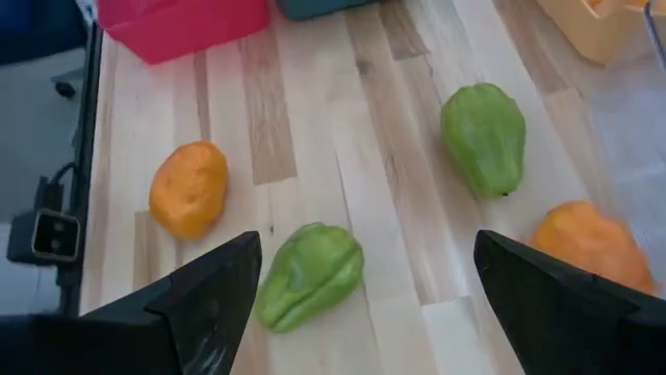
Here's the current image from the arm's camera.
Q1. Test: the orange fruit at pixel column 188, row 188 width greater than 6 cm?
A1. Yes

Q2. What depth would a depth sensor at the camera report for the green squash at pixel column 484, row 130?
A2. 28.8 cm

Q3. In the real world, how long is the green squash at pixel column 484, row 130?
A3. 9.7 cm

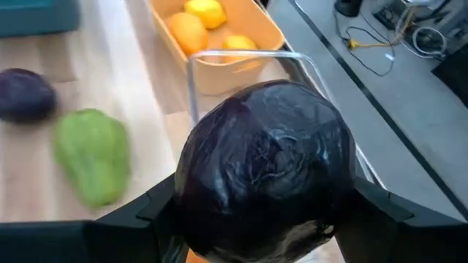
Q4. What depth would a depth sensor at the camera report for the teal basket at pixel column 30, row 17?
A4. 31.4 cm

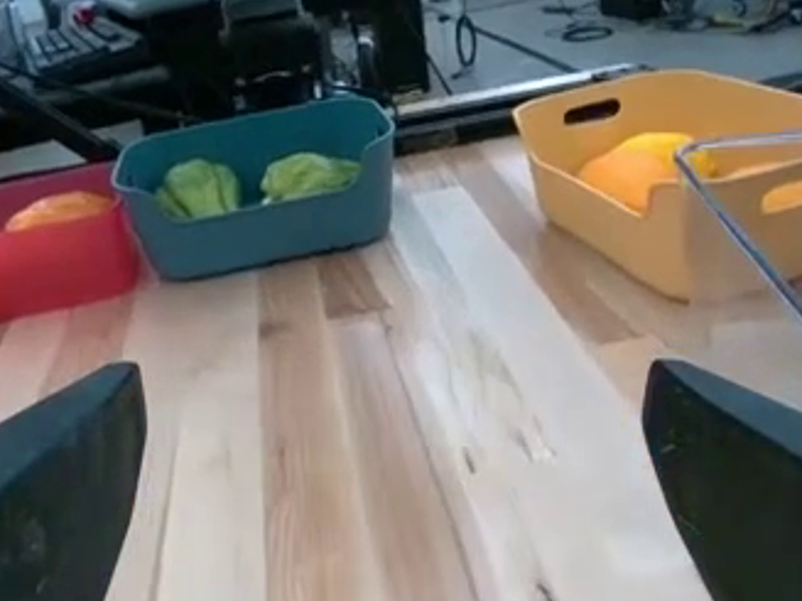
Q5. What depth would a depth sensor at the camera report for the red basket at pixel column 20, row 273?
A5. 55.7 cm

